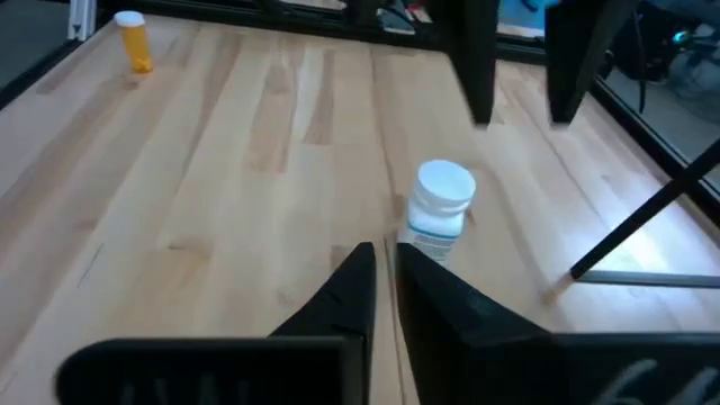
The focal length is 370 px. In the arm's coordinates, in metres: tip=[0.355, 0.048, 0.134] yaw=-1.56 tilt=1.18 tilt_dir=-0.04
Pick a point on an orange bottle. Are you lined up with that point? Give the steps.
Orange bottle: pixel (134, 41)
Going straight down, the gripper lands: below the picture
Gap right in the picture ≈ -0.250 m
Gap up in the picture ≈ 0.349 m
Picture right, in the arm's axes = (cos(yaw), sin(yaw)) = (cos(-1.56), sin(-1.56)) = (0.011, -1.000)
Picture up, in the arm's axes = (-sin(yaw), cos(yaw)) = (1.000, 0.011)
Move = gap right × picture right + gap up × picture up = -0.250 × (0.011, -1.000) + 0.349 × (1.000, 0.011) = (0.346, 0.254) m
New position = tip + move = (0.355, 0.048) + (0.346, 0.254) = (0.701, 0.302) m
Length of the move = √(0.346² + 0.254²) = 0.429 m
Lined up (within 0.02 m)? 0.429 ≥ 0.02, so no
